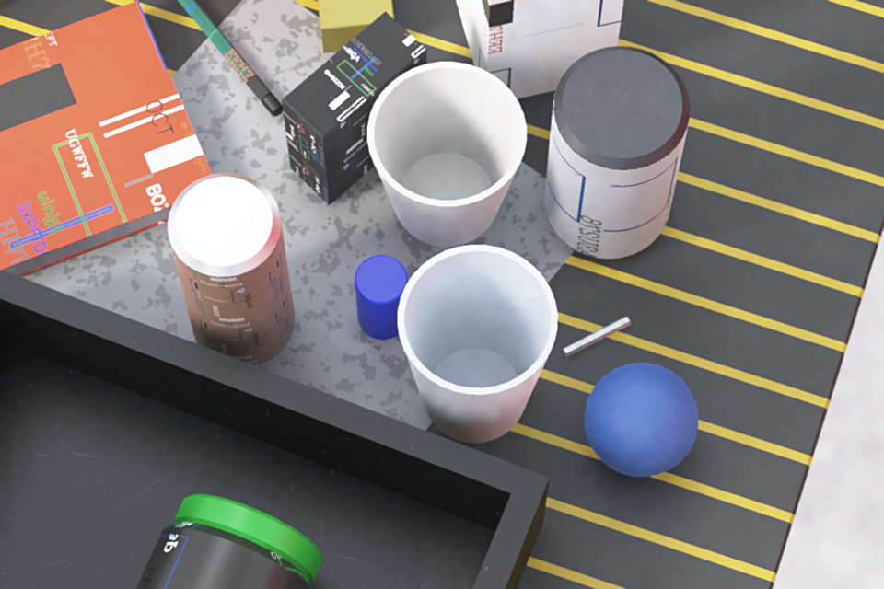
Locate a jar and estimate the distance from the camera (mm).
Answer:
(229,549), 1201 mm

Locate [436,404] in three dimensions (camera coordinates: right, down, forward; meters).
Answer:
(-0.003, 0.053, 1.251)

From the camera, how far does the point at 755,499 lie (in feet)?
4.252

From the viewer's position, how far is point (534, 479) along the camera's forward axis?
4.006 ft

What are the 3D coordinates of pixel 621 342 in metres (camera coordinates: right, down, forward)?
(0.092, 0.025, 1.327)

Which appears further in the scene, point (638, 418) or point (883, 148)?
point (883, 148)

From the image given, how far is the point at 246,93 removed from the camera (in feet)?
4.521

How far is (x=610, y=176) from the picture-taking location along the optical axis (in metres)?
1.241

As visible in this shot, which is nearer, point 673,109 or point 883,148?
point 673,109

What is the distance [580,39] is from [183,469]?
30.0cm

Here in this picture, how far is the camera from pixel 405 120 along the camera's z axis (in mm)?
1320

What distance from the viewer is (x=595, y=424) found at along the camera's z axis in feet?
4.154

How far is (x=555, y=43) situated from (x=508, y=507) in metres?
0.256

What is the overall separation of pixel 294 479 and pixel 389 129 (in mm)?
184

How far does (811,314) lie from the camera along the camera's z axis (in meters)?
1.332

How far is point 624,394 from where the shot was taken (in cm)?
125.8

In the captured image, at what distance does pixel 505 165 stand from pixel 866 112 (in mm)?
204
